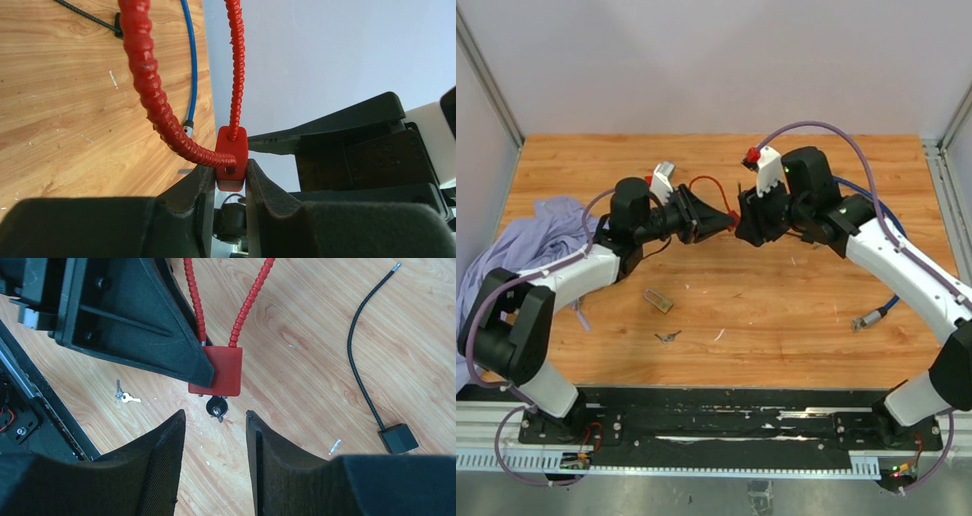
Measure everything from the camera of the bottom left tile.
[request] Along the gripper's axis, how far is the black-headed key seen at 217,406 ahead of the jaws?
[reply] 10 millimetres
